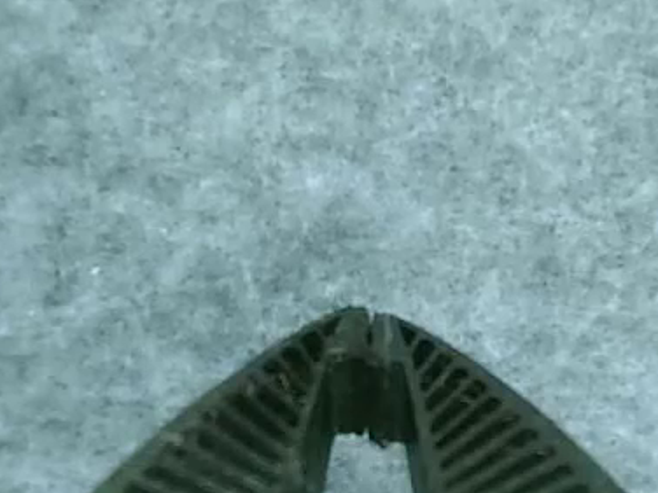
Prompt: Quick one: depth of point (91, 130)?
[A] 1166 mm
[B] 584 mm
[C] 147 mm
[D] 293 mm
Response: C

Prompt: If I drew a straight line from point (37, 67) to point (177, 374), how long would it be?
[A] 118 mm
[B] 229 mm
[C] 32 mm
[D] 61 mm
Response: D

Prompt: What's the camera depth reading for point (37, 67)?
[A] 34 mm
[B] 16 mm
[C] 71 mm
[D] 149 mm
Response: D

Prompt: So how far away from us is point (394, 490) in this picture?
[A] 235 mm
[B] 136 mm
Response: B

